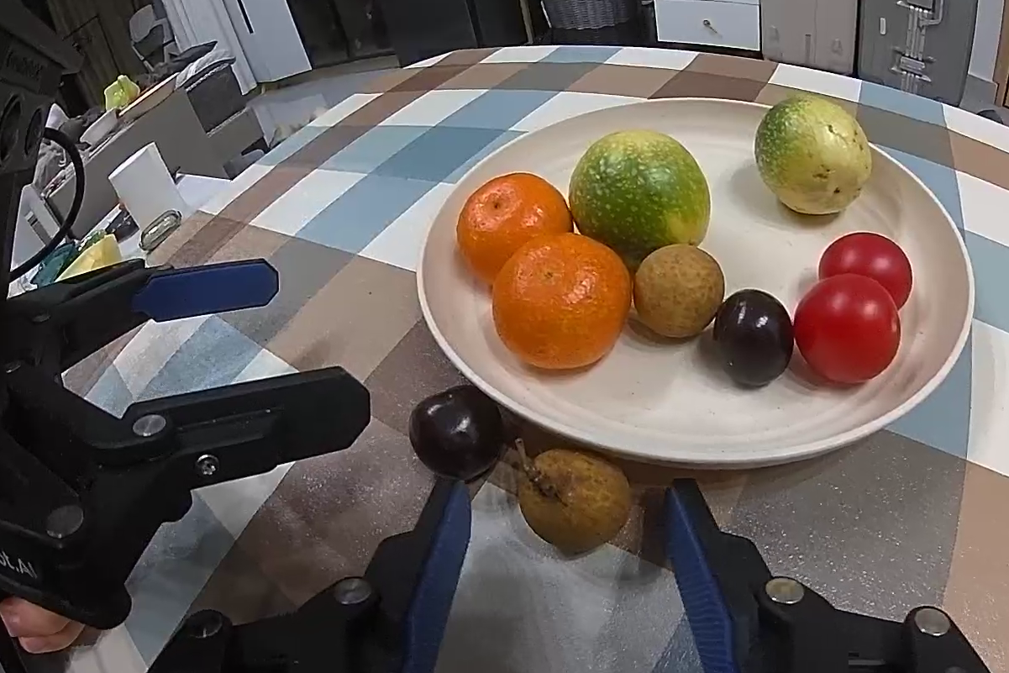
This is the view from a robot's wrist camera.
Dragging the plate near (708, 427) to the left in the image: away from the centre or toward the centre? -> toward the centre
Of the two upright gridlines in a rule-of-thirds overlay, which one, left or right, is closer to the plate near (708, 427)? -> right
